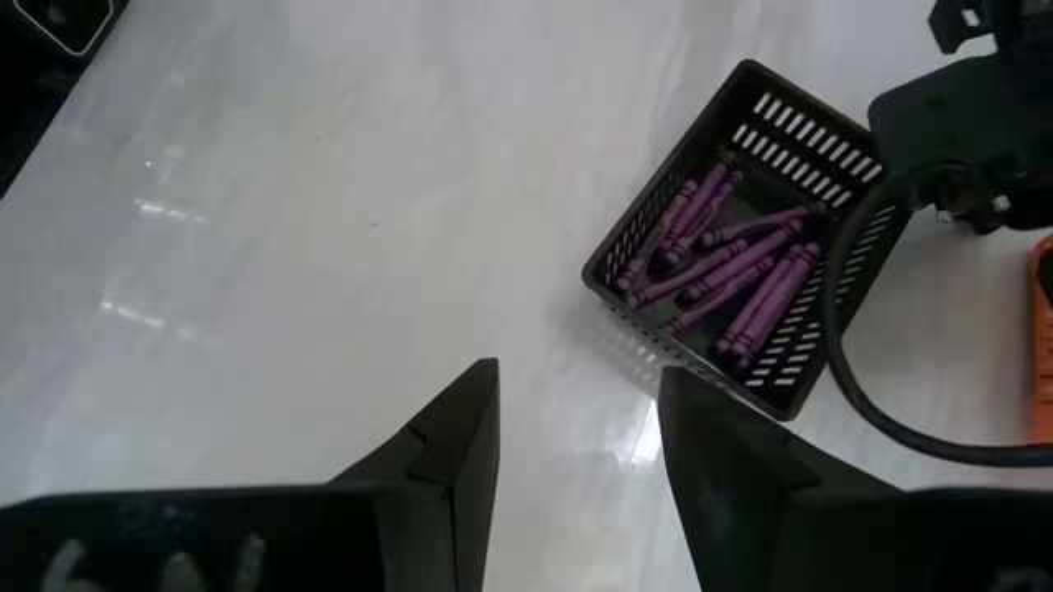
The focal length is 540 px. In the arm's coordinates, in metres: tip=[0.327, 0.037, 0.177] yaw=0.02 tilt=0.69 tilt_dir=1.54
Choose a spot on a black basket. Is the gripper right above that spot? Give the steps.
Black basket: pixel (802, 148)
Spot straight below the gripper: (534, 444)
Offset right in the image ≈ 0.148 m
Offset up in the image ≈ 0.158 m
Image right, in the arm's axes = (cos(yaw), sin(yaw)) = (cos(0.02), sin(0.02)) = (1.000, 0.020)
Image up, in the arm's axes = (-sin(yaw), cos(yaw)) = (-0.020, 1.000)
Move = offset right × image right + offset up × image up = 0.148 × (1.000, 0.020) + 0.158 × (-0.020, 1.000) = (0.145, 0.161) m
Goal = tip + move = (0.327, 0.037) + (0.145, 0.161) = (0.472, 0.198) m
Distance to move = √(0.145² + 0.161²) = 0.217 m
Lined up (within 0.02 m)? 0.217 ≥ 0.02, so no
